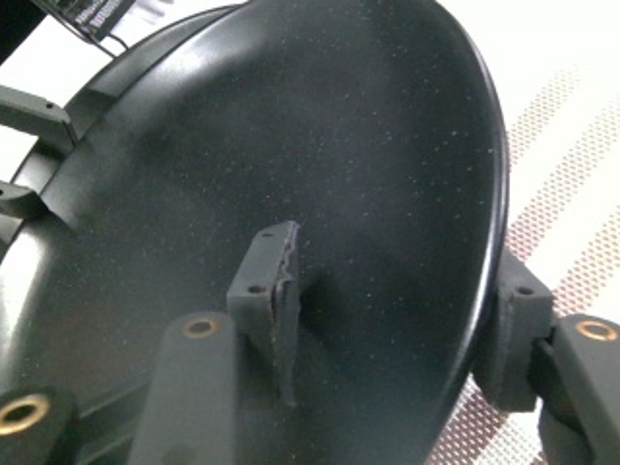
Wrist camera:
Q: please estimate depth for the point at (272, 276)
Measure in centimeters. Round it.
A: about 8 centimeters
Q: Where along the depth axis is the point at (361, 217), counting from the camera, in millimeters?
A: about 114 millimeters
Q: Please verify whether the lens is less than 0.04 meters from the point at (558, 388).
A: no
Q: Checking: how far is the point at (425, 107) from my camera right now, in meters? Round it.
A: about 0.11 meters
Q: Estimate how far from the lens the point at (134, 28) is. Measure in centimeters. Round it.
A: about 31 centimeters
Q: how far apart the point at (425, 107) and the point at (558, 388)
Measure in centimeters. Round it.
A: about 7 centimeters
